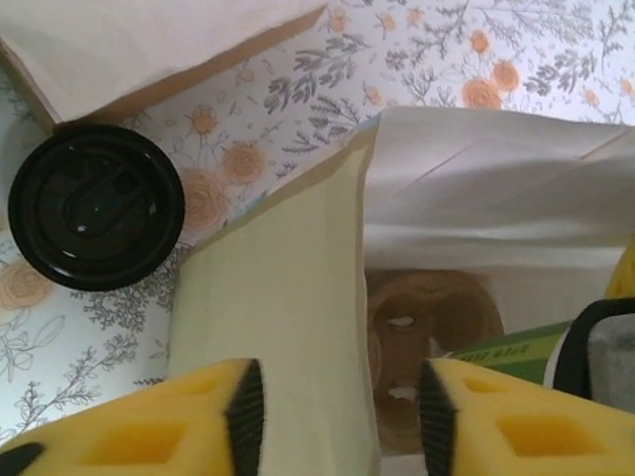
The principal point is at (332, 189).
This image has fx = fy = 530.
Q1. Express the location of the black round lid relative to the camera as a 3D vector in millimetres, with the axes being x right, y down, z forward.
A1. [-133, 3, 299]

